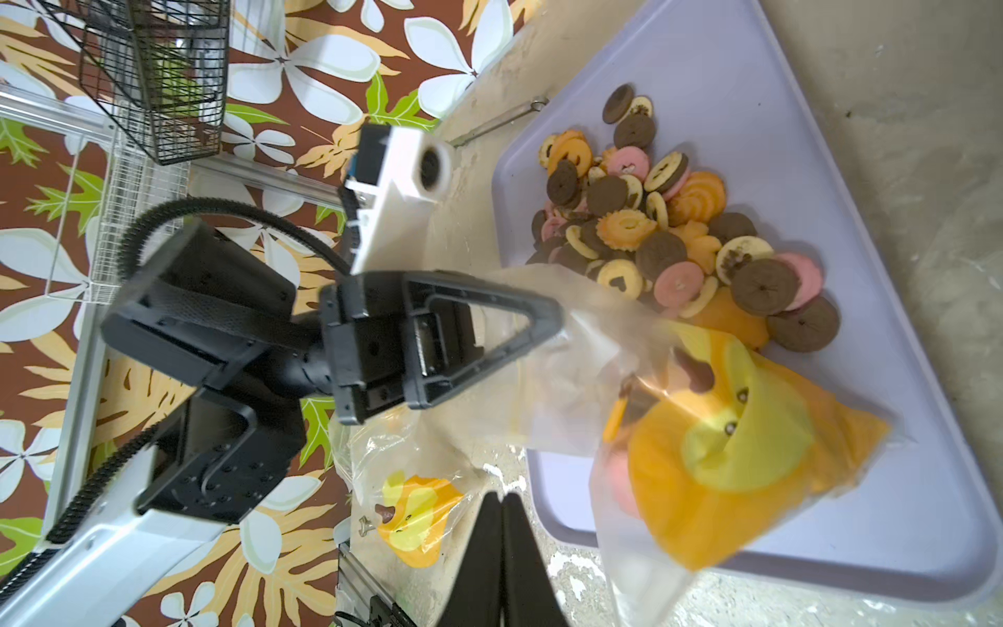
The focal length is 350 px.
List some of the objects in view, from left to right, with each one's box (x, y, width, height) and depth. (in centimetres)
- white wire rack: [45, 130, 145, 174]; 52.9 cm
- brown round cookie: [546, 159, 33, 46]; 31.1 cm
- orange cookie: [548, 137, 44, 42]; 31.1 cm
- brown round cookie: [580, 220, 33, 38]; 25.8 cm
- brown round cookie: [586, 176, 42, 41]; 27.0 cm
- orange cookie: [597, 209, 60, 42]; 24.6 cm
- brown round cookie: [602, 84, 32, 40]; 29.8 cm
- pink round cookie: [607, 146, 43, 35]; 26.6 cm
- brown round cookie: [614, 114, 42, 35]; 27.5 cm
- brown round cookie: [636, 231, 51, 50]; 22.8 cm
- pink round cookie: [653, 261, 51, 49]; 22.8 cm
- orange cookie: [668, 171, 59, 55]; 23.5 cm
- orange cookie: [687, 286, 82, 64]; 22.0 cm
- brown round cookie: [708, 212, 49, 32]; 22.5 cm
- brown round cookie: [731, 259, 69, 58]; 20.1 cm
- brown round cookie: [766, 296, 75, 57]; 19.0 cm
- pink round cookie: [773, 252, 51, 59]; 19.0 cm

